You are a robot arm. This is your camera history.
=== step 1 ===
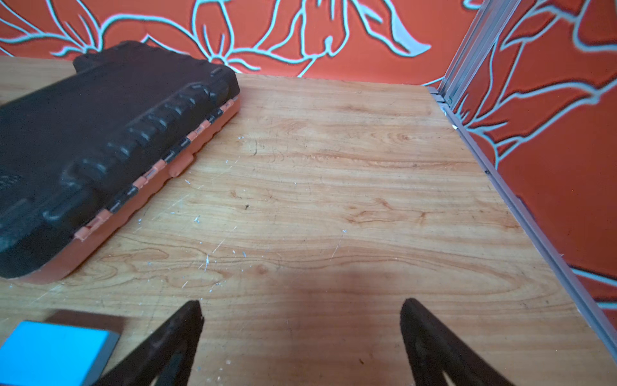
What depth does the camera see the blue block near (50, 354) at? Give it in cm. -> I'd say 13.0 cm.
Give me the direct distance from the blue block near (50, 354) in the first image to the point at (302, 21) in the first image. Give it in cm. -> About 46.4 cm apart.
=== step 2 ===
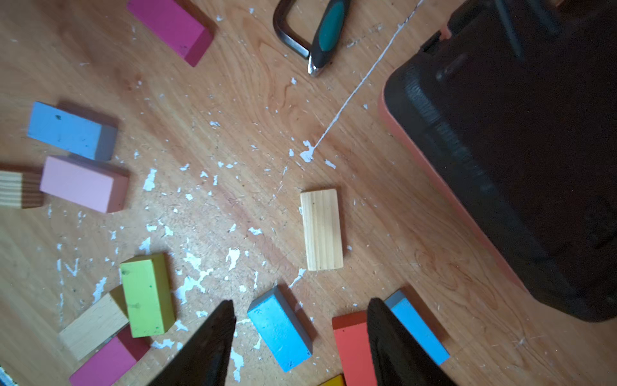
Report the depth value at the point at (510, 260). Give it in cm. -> Its depth is about 14.8 cm.
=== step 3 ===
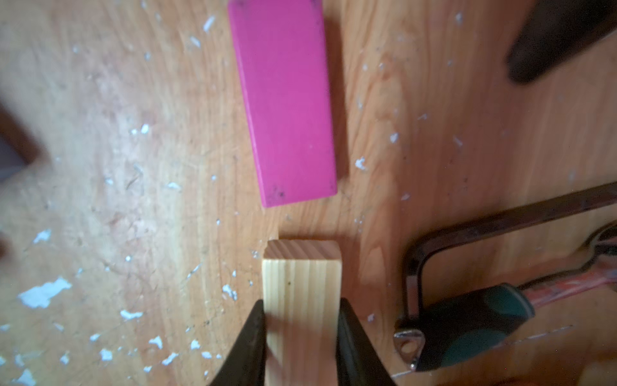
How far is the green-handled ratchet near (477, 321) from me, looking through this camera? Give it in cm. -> That's 10.1 cm.
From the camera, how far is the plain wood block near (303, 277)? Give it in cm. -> Around 8.1 cm.
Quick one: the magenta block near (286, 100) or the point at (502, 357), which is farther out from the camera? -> The farther one is the point at (502, 357).
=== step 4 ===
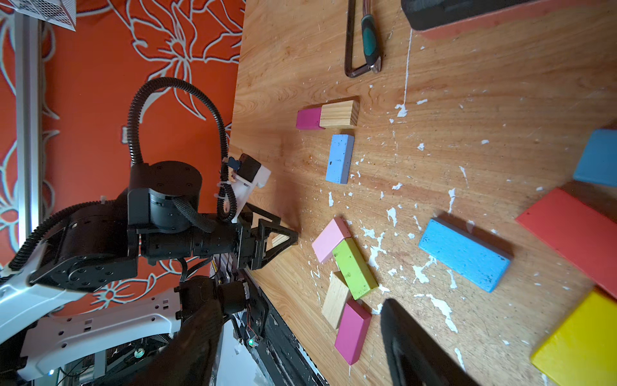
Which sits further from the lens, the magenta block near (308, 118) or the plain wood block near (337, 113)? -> The magenta block is farther.
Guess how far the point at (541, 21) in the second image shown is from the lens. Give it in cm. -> The camera is 11.9 cm from the point at (541, 21) in the second image shown.
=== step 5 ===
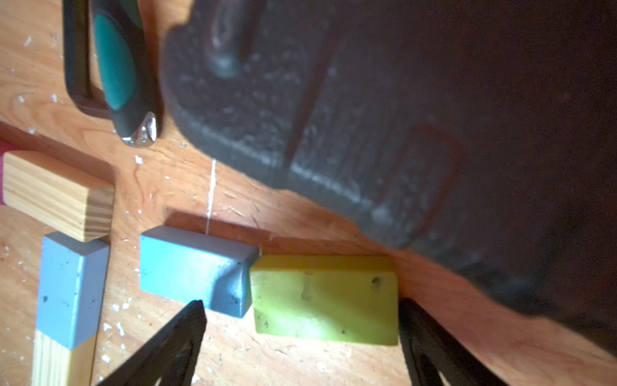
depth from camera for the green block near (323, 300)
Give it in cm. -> Its depth is about 9.2 cm.
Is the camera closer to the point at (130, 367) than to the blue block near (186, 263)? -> Yep
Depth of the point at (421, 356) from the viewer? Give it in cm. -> 8.3 cm from the camera.
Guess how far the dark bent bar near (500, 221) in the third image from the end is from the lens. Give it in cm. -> That's 10.7 cm.
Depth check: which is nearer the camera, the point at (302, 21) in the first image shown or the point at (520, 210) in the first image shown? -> The point at (520, 210) in the first image shown is nearer the lens.
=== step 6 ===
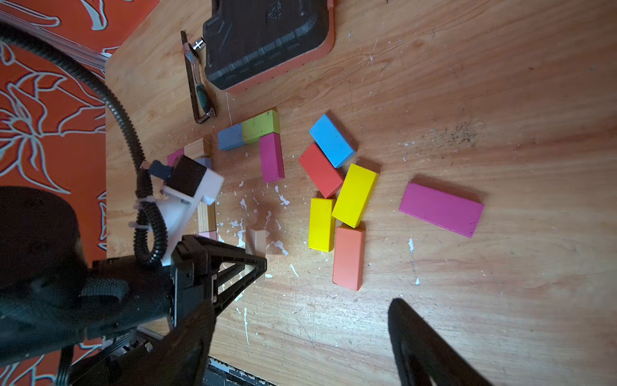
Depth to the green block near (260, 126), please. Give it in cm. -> About 31.3 cm from the camera.
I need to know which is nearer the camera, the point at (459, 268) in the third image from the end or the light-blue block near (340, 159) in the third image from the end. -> the point at (459, 268) in the third image from the end
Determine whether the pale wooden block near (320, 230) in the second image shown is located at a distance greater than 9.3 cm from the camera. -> Yep
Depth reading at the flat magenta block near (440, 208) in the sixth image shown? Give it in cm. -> Roughly 19.5 cm.
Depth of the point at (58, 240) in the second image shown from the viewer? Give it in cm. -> Around 20.0 cm.
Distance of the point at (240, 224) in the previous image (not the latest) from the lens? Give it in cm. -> Depth: 11.1 cm.
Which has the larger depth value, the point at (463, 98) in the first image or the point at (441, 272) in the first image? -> The point at (463, 98) in the first image is farther.
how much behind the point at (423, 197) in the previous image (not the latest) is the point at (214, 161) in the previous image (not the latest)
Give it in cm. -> The point at (214, 161) in the previous image (not the latest) is 7.2 cm farther back.
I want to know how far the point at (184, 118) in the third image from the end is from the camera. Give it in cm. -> The depth is 64.5 cm.
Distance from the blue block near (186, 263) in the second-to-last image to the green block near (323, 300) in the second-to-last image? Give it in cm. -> They're about 6.6 cm apart.
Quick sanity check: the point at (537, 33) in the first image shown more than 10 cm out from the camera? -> Yep
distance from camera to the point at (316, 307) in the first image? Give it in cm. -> Maybe 16.8 cm.
